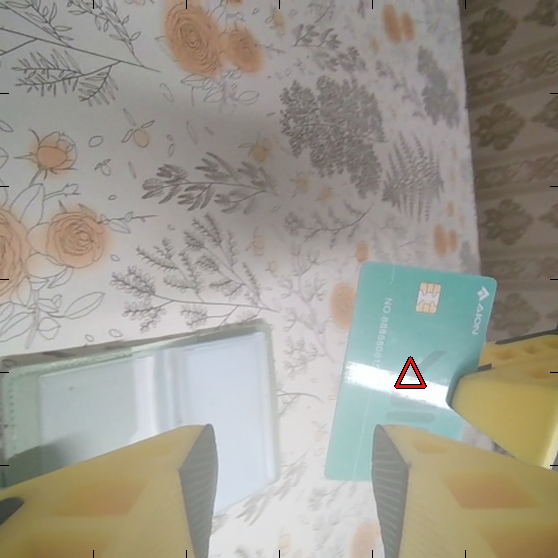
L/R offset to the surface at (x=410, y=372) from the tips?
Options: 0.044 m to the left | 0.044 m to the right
0.044 m to the right

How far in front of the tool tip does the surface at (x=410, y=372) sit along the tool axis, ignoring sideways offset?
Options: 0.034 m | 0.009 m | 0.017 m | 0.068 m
0.068 m

